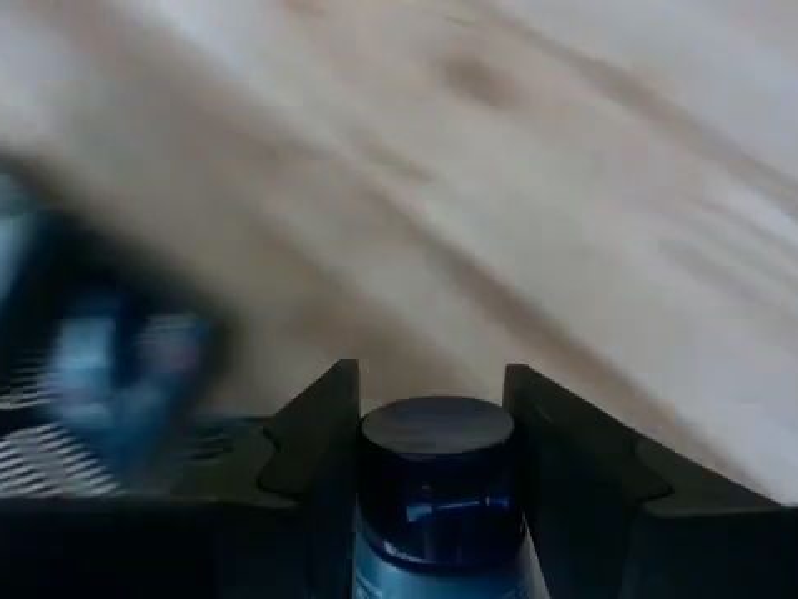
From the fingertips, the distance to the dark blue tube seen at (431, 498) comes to 0.031 m.
